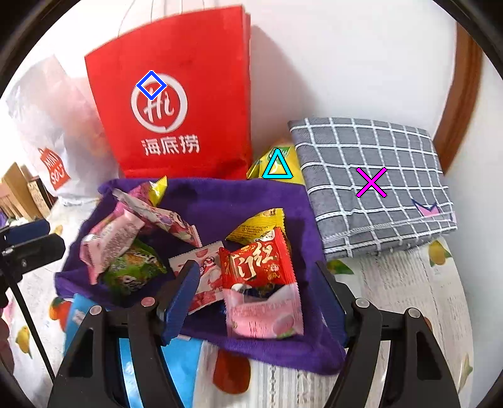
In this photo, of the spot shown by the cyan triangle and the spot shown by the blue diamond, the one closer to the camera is the spot shown by the blue diamond.
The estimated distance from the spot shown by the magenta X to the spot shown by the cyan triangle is 0.152 metres.
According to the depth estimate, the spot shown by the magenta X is 0.260 metres from the camera.
